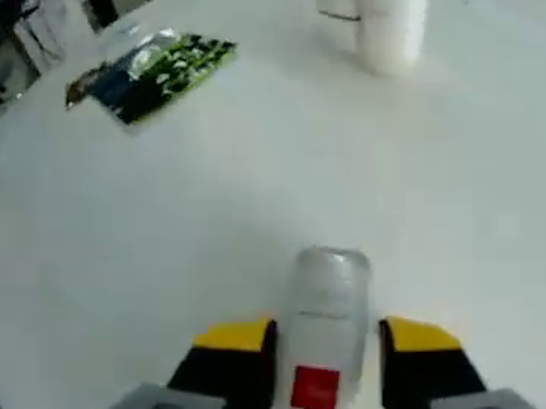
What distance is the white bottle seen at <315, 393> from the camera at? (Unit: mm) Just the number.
89

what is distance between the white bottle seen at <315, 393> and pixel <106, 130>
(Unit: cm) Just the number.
24.0

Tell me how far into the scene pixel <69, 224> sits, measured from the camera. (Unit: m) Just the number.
0.185

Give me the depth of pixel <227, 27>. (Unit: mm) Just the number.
284

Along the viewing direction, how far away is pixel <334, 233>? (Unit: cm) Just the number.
14.7

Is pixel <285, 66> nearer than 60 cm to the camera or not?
yes

